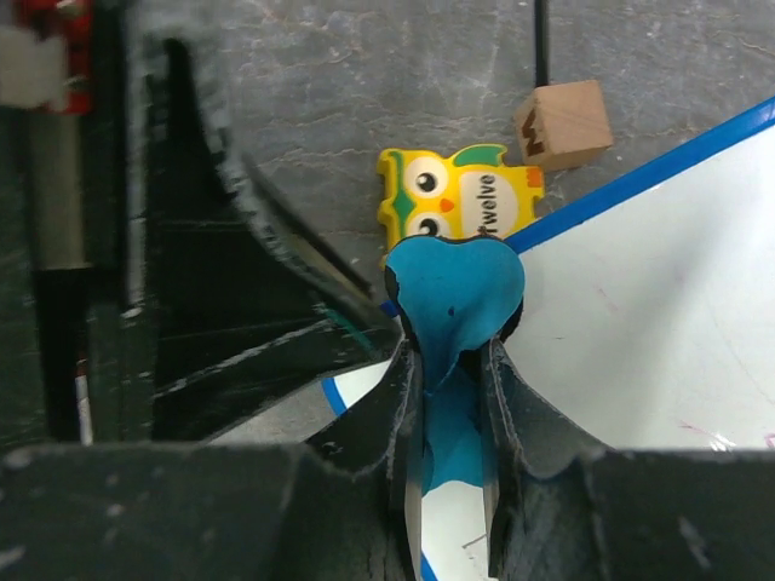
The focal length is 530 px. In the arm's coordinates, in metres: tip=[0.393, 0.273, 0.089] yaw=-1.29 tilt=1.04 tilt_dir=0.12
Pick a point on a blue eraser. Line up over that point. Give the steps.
Blue eraser: at (453, 297)
Going straight down, the gripper lands at: (455, 351)
Offset right in the image: about -0.004 m
Offset up in the image: about 0.014 m
Image right, in the arm's axes = (cos(yaw), sin(yaw)) = (cos(-1.29), sin(-1.29)) = (0.277, -0.961)
Image up, in the arm's axes = (-sin(yaw), cos(yaw)) = (0.961, 0.277)
Move = offset right * image right + offset up * image up = -0.004 * (0.277, -0.961) + 0.014 * (0.961, 0.277) = (0.012, 0.008) m
Target = tip + move = (0.393, 0.273) + (0.012, 0.008) = (0.405, 0.281) m
Length of the move = sqrt(0.012^2 + 0.008^2) = 0.014 m
Lined up before moving (within 0.02 m)? 0.014 < 0.02, so yes
